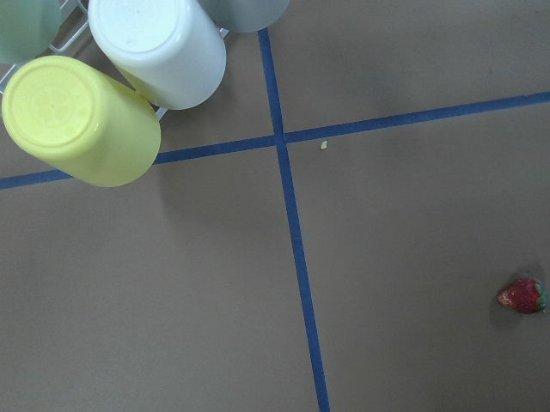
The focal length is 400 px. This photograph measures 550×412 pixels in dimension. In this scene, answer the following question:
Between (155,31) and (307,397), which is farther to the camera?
(307,397)

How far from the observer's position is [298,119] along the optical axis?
370 millimetres

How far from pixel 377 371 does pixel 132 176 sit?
27.4 cm

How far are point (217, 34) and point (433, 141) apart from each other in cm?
21.8

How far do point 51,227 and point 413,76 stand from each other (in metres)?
0.362

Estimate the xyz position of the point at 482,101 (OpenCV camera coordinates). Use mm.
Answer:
(193, -100, 372)

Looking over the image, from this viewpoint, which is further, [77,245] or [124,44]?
[77,245]

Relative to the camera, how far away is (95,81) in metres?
0.216

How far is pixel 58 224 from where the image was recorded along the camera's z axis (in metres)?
0.366

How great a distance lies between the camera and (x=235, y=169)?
1.210 feet

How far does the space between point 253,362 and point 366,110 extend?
25.5 centimetres

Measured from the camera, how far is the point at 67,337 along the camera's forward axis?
36.5 centimetres

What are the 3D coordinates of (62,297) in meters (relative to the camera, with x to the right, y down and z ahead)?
(-0.195, 0.082, 0.365)

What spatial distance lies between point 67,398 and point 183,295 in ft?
0.465

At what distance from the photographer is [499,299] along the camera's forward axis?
1.198 feet

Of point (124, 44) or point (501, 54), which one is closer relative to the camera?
point (124, 44)

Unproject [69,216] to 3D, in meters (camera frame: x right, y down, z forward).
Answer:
(-0.189, 0.008, 0.366)

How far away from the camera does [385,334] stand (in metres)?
0.368

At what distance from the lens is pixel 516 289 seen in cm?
35.1

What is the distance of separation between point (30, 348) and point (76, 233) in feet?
0.372

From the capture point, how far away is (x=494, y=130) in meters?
0.372
